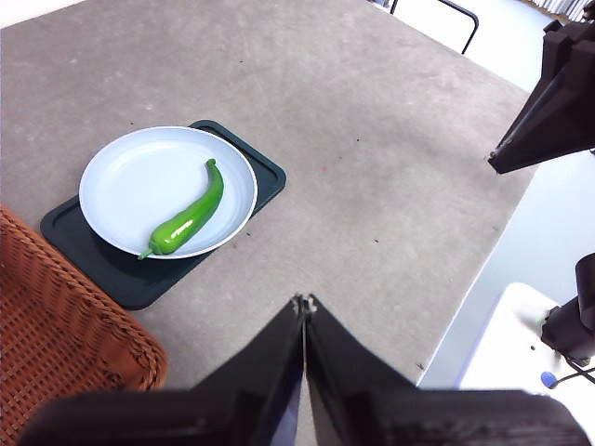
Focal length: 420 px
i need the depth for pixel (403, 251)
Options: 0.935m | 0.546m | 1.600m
0.546m
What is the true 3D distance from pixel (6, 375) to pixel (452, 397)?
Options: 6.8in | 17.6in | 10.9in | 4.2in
17.6in
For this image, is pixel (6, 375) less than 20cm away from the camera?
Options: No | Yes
No
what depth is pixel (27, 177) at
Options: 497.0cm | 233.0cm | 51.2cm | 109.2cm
51.2cm
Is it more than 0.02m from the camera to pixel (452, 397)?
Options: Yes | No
Yes
